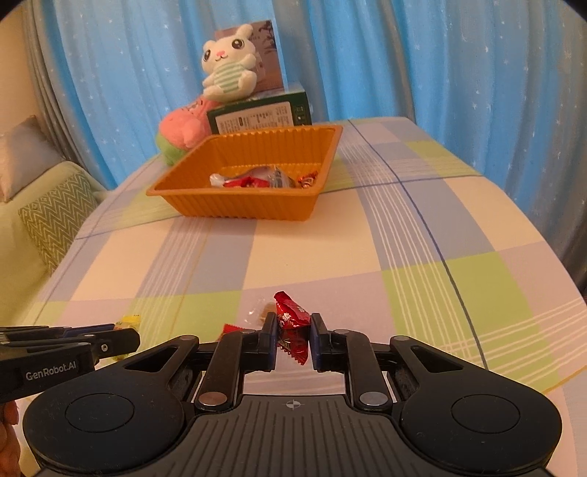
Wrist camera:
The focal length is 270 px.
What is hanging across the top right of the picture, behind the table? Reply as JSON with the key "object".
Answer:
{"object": "curtain"}
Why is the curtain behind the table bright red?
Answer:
It isn't red; it's blue.
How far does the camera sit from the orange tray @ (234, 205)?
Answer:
~14.2 inches
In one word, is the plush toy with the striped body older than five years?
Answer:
Unknown
